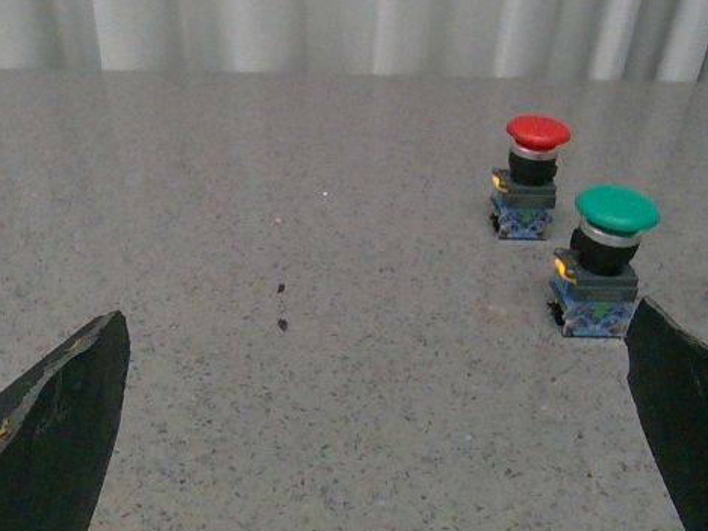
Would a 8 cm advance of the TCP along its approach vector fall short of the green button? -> yep
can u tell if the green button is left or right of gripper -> right
